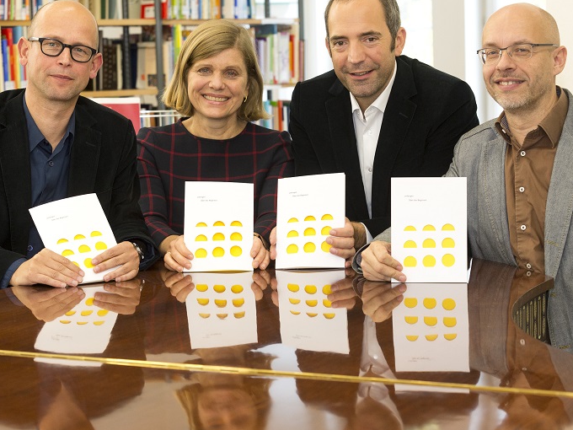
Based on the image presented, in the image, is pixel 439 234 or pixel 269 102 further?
pixel 269 102

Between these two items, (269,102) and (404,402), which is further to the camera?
(269,102)

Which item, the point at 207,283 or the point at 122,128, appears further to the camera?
the point at 122,128

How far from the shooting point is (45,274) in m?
2.27

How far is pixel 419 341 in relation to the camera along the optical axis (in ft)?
5.61

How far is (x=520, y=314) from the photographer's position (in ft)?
6.95

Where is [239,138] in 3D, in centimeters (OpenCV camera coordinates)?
(-17, -28, 308)

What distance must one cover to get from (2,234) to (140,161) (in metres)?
0.58

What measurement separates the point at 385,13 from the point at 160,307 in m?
1.60

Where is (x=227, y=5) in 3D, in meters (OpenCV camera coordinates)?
(-0.44, -1.53, 6.15)

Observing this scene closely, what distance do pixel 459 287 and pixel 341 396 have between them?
2.83ft

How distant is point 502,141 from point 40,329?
1.49m

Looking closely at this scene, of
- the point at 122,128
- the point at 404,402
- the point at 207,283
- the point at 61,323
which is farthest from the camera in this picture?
the point at 122,128

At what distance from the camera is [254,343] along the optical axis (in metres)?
1.73

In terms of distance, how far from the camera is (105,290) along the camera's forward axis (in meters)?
2.27

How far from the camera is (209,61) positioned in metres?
3.01

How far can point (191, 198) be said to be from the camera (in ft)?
8.13

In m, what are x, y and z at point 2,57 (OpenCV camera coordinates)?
(-1.84, -1.02, 5.42)

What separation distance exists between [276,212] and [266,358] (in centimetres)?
116

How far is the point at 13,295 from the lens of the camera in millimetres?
2225

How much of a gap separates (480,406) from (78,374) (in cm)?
72

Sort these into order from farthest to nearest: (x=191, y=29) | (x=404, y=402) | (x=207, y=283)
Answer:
(x=191, y=29)
(x=207, y=283)
(x=404, y=402)

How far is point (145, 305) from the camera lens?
6.87ft
